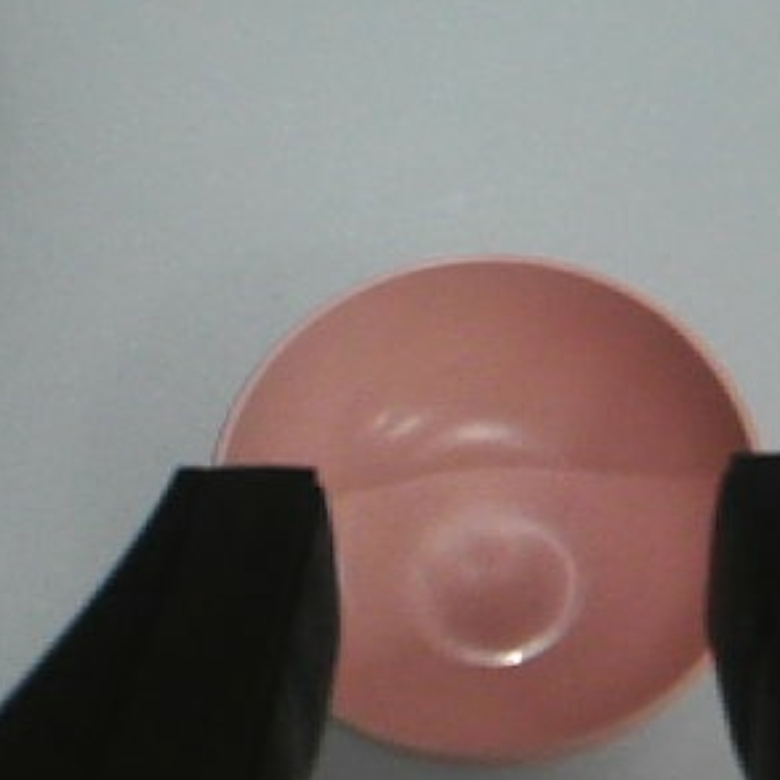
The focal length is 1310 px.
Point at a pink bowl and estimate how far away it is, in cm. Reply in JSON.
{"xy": [515, 432], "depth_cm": 37.5}
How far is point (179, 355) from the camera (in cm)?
41.0
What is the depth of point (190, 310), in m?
0.421
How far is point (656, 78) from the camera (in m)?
0.493
